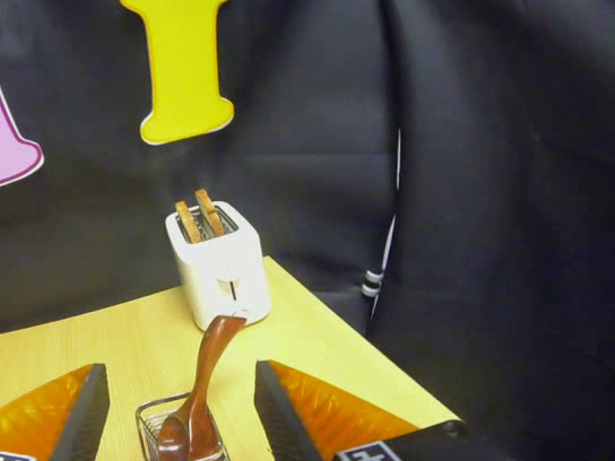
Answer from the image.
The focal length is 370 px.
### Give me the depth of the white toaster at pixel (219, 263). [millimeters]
Approximately 489 millimeters.

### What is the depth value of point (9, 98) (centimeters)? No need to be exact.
That's 32 centimeters.

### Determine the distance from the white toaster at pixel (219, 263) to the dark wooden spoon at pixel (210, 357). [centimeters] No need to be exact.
Around 21 centimeters, point to point.

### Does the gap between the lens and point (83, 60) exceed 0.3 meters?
Yes.

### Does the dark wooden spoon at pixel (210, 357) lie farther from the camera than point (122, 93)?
No.

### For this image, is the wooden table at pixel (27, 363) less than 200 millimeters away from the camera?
No.

